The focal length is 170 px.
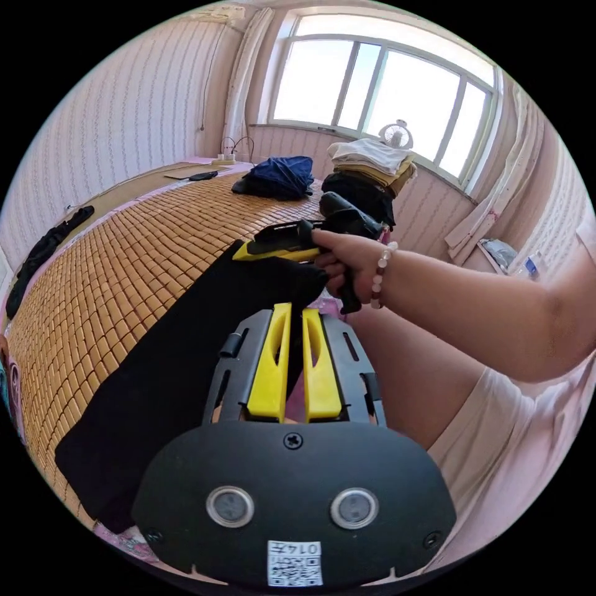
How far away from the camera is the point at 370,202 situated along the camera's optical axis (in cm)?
61.4

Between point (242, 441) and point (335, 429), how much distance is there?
3.0 centimetres

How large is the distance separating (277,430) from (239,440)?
13 millimetres

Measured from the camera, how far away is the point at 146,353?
0.208m

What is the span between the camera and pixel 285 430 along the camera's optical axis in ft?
0.157

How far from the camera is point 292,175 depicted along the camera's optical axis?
0.673 meters

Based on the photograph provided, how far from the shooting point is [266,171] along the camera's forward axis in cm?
64.0

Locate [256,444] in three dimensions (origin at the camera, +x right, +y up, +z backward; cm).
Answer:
(-1.4, -4.4, -4.3)

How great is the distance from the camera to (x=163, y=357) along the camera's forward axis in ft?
0.701

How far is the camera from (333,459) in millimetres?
39

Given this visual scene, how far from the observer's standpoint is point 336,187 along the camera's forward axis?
634mm

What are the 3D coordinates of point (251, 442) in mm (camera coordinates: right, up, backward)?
(-15, -43, -43)

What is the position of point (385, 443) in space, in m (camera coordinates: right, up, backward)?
(0.027, -0.045, -0.042)

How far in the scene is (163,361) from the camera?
8.28 inches

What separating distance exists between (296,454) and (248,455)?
0.015 metres

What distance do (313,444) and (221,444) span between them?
2.9cm
